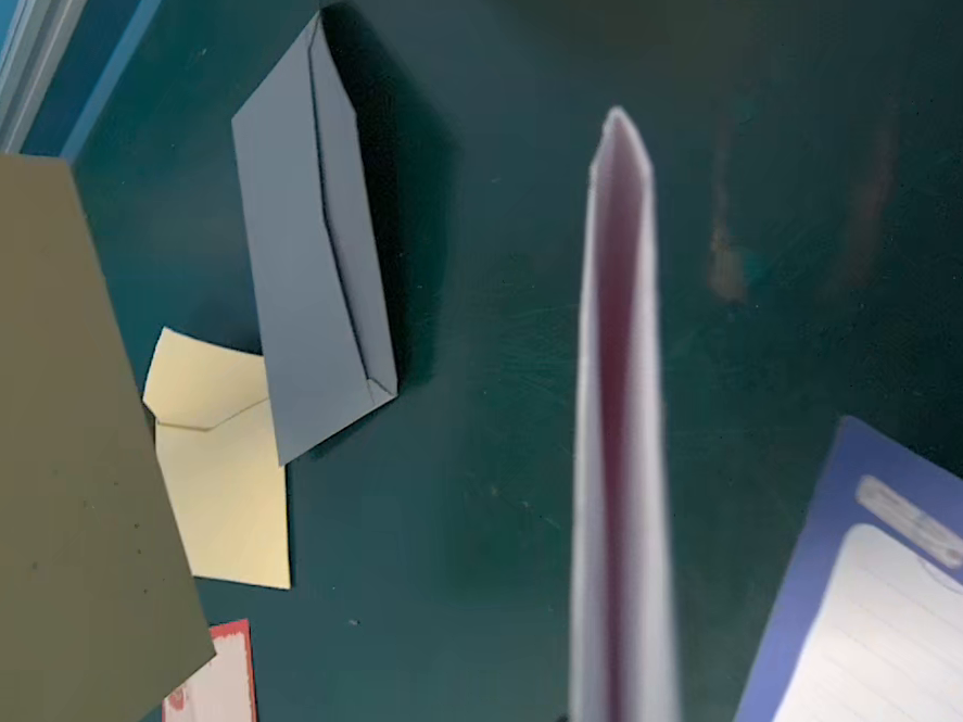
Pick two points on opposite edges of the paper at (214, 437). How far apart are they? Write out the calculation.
True span ≈ 15.2 cm
Opposite edges: (196, 340), (241, 581)
Span in pixels = √((241 - 196)² + (581 - 340)²) = 245 px
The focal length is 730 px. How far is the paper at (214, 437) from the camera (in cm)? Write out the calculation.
Depth = focal length · true span / span in pixels = 730 · 15.2 / 245 = 45.3 cm
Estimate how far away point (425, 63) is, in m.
0.345
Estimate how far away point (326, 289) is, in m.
0.392
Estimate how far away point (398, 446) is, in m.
0.350
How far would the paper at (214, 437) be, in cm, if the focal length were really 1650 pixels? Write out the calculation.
Depth = focal length · true span / span in pixels = 1650 · 15.2 / 245 = 102.4 cm
